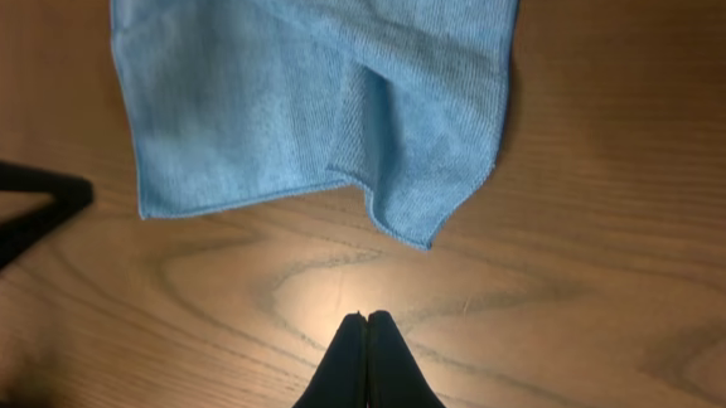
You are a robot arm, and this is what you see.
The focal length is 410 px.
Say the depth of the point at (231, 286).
Approximately 29.1 cm

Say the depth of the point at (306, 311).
Approximately 27.3 cm

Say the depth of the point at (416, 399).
Approximately 6.0 cm

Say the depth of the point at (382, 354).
Approximately 7.3 cm

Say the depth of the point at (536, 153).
Approximately 22.3 cm

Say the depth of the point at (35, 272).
Approximately 35.5 cm

